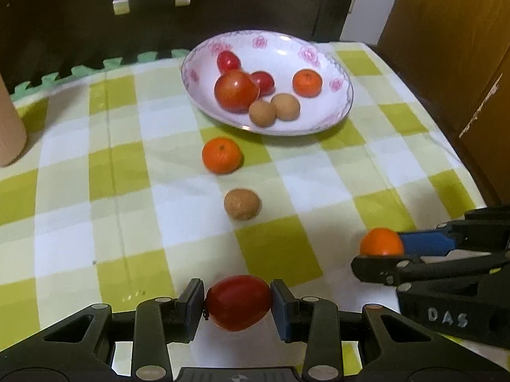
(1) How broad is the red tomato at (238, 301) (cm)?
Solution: Roughly 3.3 cm.
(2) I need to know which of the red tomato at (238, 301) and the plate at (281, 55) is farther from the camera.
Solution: The plate.
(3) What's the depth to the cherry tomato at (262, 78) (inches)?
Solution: Roughly 11.1 in.
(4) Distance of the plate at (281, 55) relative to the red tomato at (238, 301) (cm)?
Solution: Roughly 31.6 cm.
